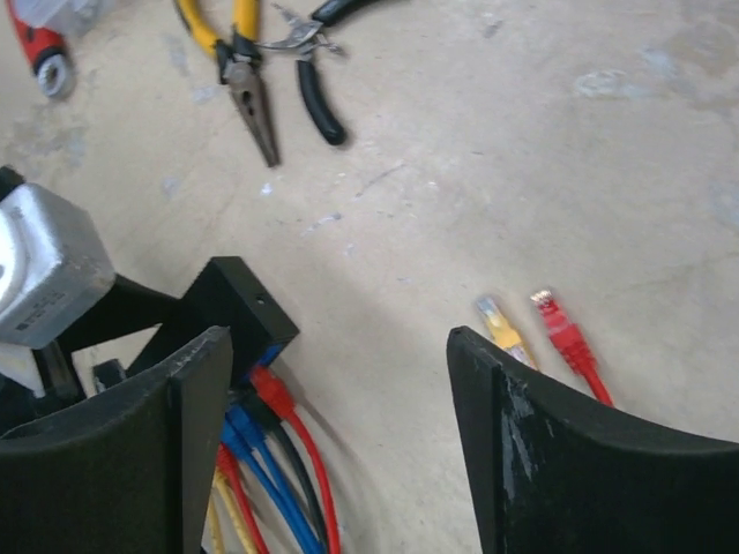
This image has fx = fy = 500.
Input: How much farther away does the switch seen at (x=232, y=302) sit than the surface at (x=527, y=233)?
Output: 3.9 cm
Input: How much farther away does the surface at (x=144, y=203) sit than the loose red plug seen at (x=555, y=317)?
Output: 11.4 cm
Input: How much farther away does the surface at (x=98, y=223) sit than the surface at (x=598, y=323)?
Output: 13.8 cm
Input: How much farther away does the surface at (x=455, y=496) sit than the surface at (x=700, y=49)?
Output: 4.2 cm
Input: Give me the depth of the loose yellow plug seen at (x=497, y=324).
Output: 25.5 cm
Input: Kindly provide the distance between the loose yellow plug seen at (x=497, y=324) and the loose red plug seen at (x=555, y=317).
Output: 2.8 cm
